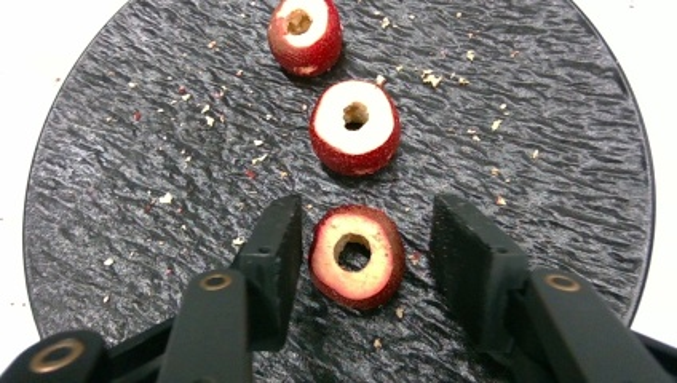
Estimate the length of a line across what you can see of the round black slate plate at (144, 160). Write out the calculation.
Physical span: about 20.7 cm
Opposite edges: (27, 191), (652, 191)
Span in pixels = 652 - 27 = 625 px
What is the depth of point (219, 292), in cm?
6.2
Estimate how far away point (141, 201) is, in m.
0.133
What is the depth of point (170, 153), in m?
0.138
